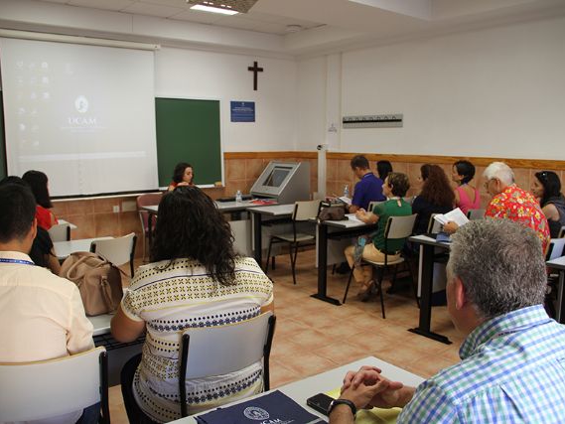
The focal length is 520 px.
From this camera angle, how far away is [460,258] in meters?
1.20

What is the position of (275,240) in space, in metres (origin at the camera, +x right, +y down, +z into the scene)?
(-0.08, 0.33, 5.93)

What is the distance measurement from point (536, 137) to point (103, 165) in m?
4.91

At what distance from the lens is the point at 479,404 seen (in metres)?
0.99

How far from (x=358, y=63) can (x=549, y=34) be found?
8.40 ft

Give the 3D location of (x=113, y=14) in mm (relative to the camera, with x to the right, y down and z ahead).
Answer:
(-1959, -2293, 6017)

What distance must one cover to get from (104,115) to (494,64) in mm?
4510

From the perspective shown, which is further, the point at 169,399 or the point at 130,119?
the point at 130,119

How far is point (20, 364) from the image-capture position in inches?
62.4

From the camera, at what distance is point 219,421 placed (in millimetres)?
1415

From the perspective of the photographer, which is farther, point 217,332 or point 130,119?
point 130,119

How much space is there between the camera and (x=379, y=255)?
189 inches

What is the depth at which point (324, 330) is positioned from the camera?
4.40 m

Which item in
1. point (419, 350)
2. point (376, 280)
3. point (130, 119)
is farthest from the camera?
point (130, 119)

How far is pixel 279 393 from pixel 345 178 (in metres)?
5.93

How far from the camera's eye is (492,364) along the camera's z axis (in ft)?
3.40

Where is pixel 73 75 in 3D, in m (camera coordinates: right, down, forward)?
(-2.42, -1.58, 6.02)

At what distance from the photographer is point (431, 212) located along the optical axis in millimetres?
4845

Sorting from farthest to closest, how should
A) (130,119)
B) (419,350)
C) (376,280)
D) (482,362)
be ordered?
(130,119) > (376,280) > (419,350) > (482,362)

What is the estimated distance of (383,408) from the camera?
1.52m

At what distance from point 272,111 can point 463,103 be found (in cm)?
304

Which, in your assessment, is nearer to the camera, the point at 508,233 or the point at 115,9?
the point at 508,233

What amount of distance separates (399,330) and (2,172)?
4.57m
